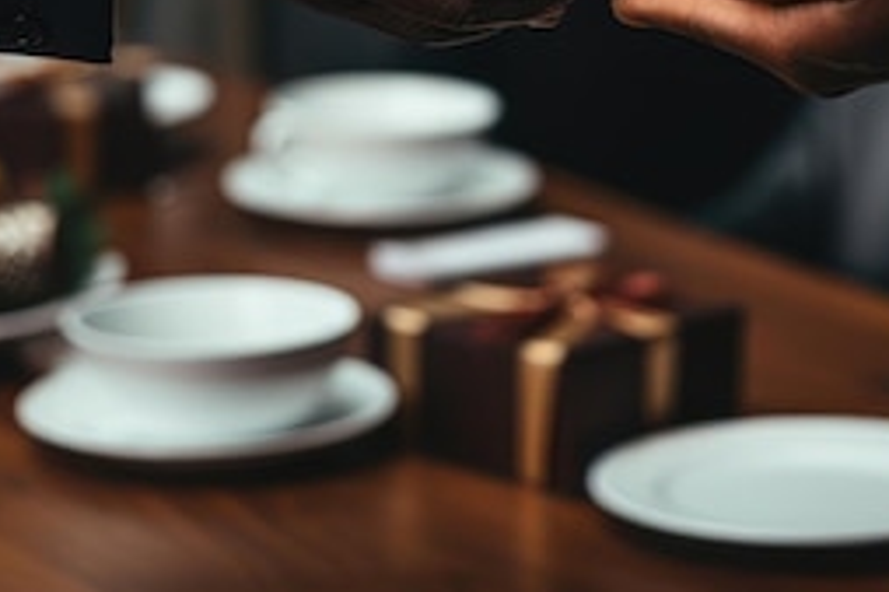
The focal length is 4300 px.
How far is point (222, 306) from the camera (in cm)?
195.0
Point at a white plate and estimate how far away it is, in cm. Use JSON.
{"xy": [810, 481], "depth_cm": 183.4}
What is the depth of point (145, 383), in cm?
187.9
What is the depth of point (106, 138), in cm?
244.6
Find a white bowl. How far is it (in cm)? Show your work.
Position in the image: (218, 348)
Endpoints: (61, 334), (344, 352)
Size in the image = √((344 − 61)² + (352 − 334)²) = 284 px
True size ≈ 12.5 cm
Distance = focal length × true size / size in the image = 4300 × 12.5 / 284 = 189.3 cm
